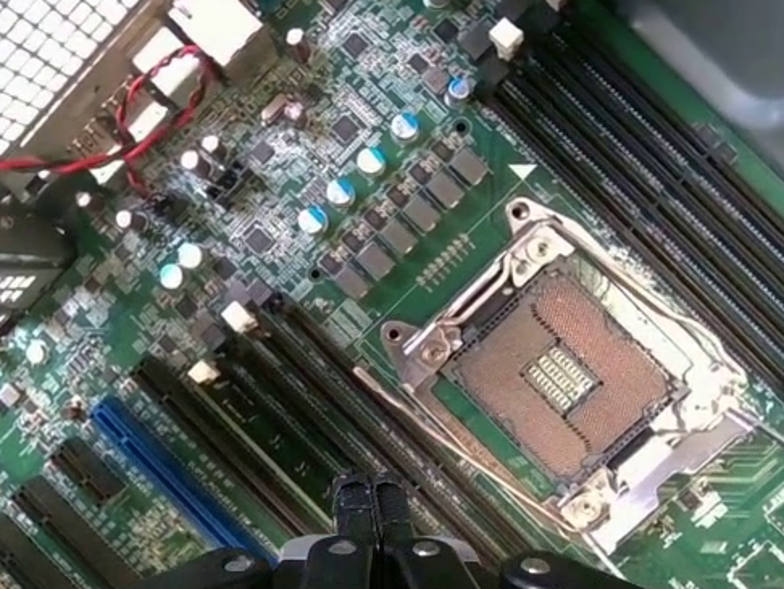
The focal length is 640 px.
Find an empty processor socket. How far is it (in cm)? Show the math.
Position in the image: (575, 376)
Edge pixels: (497, 312), (625, 444)
Apparent size = sqrt((625 - 497)^2 + (444 - 312)^2) = 184 px
Actual size ≈ 5.8 cm
Depth = focal length * actual size / apparent size = 640 * 5.8 / 184 = 20.2 cm
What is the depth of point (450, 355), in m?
0.203
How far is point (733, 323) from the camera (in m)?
0.193
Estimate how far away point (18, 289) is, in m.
0.204
